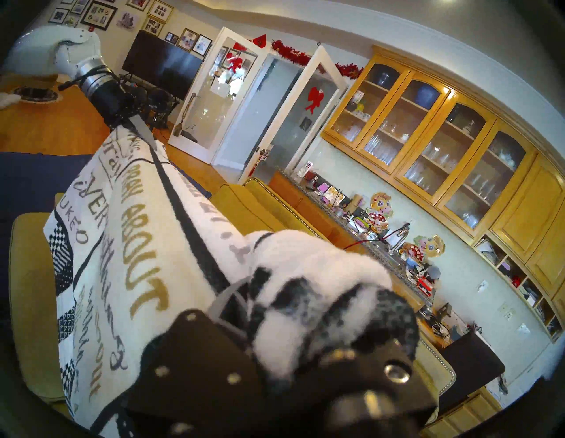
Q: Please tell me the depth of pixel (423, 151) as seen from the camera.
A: 1.71 meters
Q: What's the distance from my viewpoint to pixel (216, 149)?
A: 3.58 meters
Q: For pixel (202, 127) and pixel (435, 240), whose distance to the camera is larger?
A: pixel (202, 127)
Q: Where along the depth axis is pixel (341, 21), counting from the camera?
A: 1.92 meters
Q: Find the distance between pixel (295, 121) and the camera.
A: 2.45 meters
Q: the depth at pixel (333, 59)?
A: 2.43 meters
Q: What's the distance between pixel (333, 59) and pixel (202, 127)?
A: 2.27 meters
